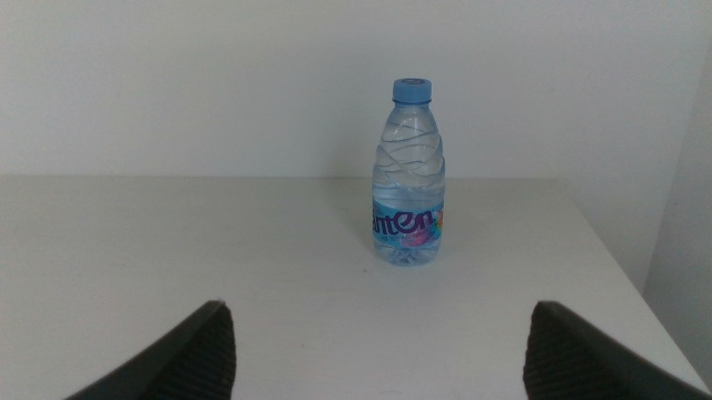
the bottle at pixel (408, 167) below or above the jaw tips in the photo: Above.
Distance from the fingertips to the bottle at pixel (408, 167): 12.3 inches.
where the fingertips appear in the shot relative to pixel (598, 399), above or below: Above.
